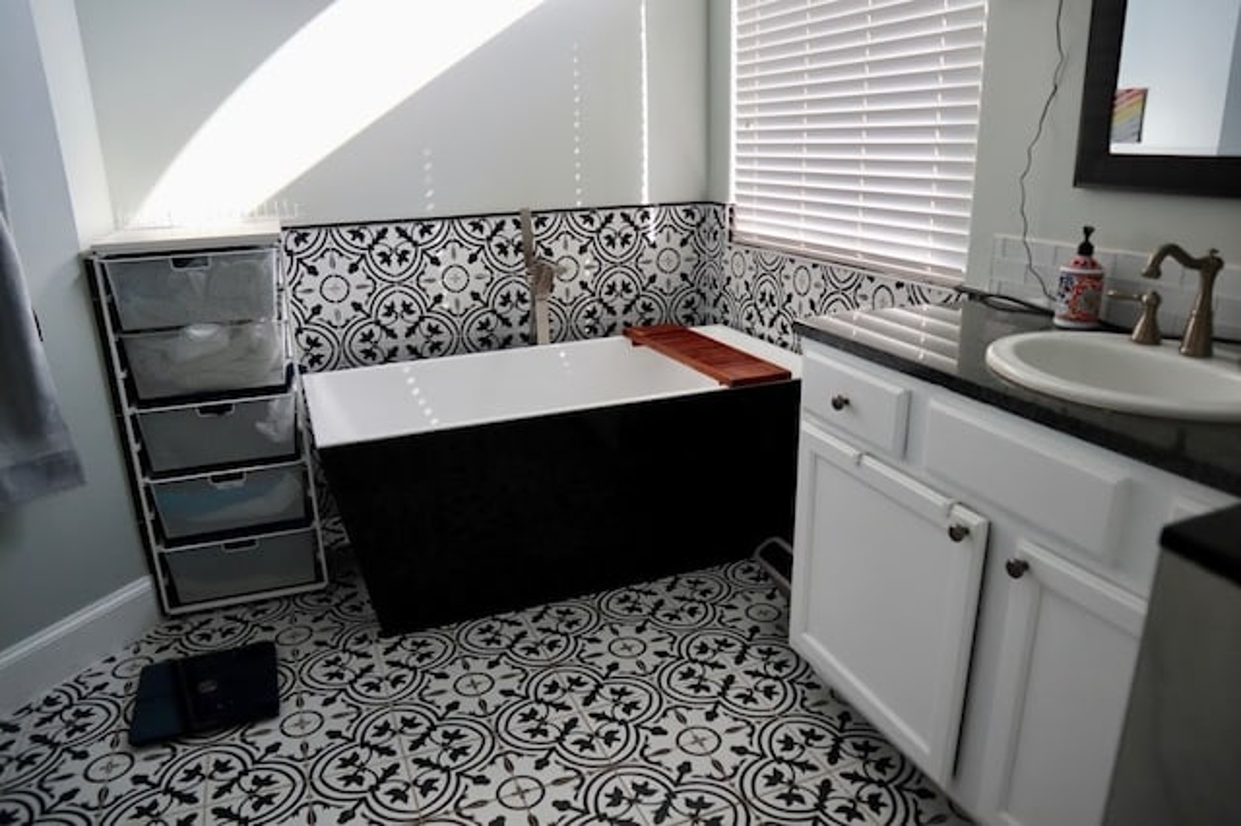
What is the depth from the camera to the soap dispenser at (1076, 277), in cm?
179.8
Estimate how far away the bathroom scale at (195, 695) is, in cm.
228.1
